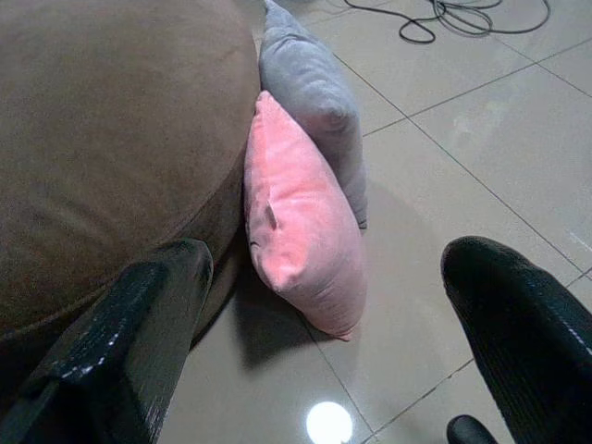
**Question:** Quick one: depth of the point at (303, 368)? I need it in metres.
**Answer:** 0.653m

**Question:** In this picture, how far from the camera is the point at (442, 228)? I need it in metres.
**Answer:** 0.828m

**Question:** Camera-to-point at (351, 339) range? I need it in metres.
**Answer:** 0.683m

**Question:** Looking at this photo, is the point at (174, 164) farther from the camera than the point at (381, 149)?
**Answer:** no

